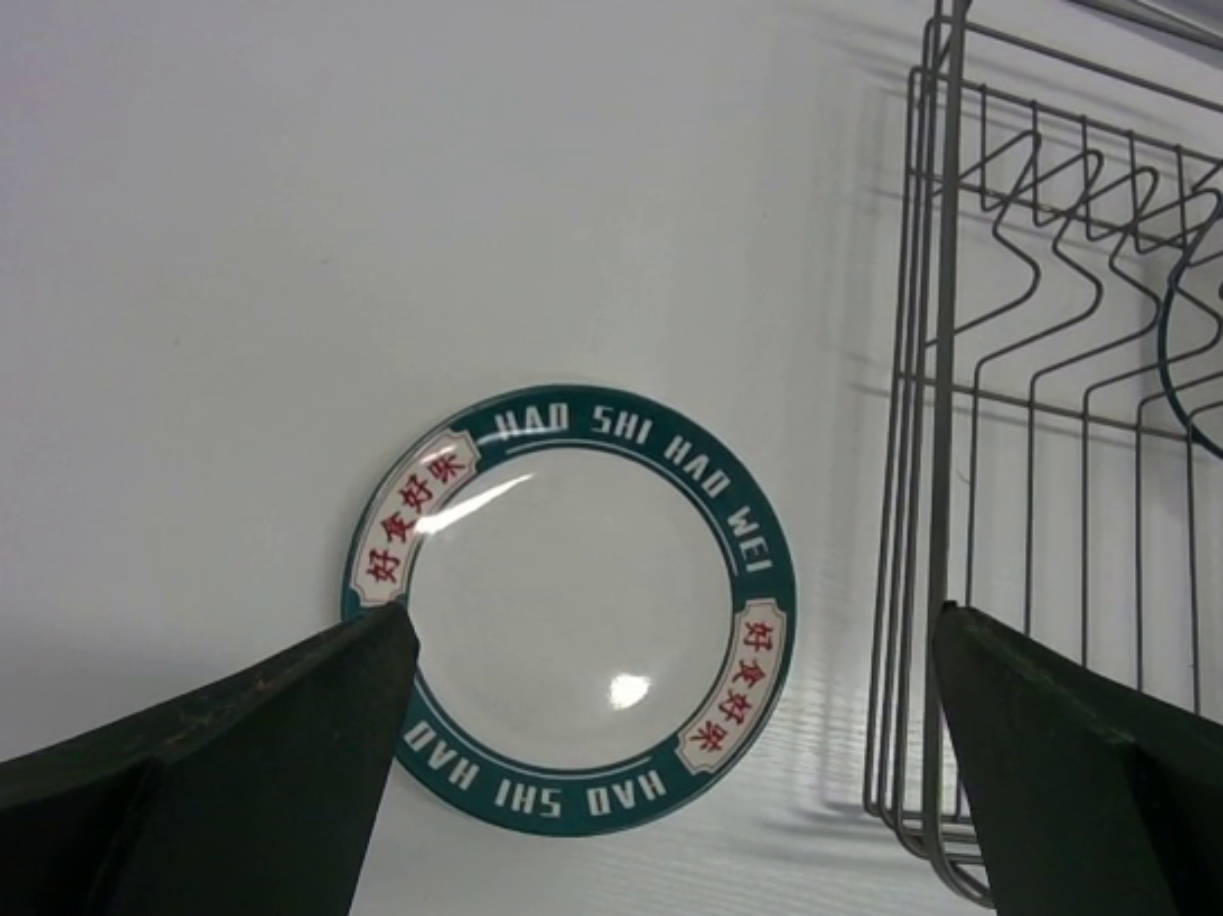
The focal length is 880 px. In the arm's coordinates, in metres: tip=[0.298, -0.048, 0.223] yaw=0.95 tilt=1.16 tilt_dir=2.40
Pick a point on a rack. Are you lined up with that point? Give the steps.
Rack: at (1051, 502)
Where the gripper would land if it went straight down: (544, 708)
Offset right in the picture ≈ 0.240 m
Offset up in the picture ≈ 0.101 m
Picture right, in the arm's axes = (cos(yaw), sin(yaw)) = (cos(0.95), sin(0.95)) = (0.582, 0.813)
Picture up, in the arm's axes = (-sin(yaw), cos(yaw)) = (-0.813, 0.582)
Move = offset right * picture right + offset up * picture up = 0.240 * (0.582, 0.813) + 0.101 * (-0.813, 0.582) = (0.058, 0.254) m
New position = tip + move = (0.298, -0.048) + (0.058, 0.254) = (0.356, 0.206) m
Length of the move = sqrt(0.058^2 + 0.254^2) = 0.261 m
Lined up (within 0.02 m)? 0.261 >= 0.02, so no
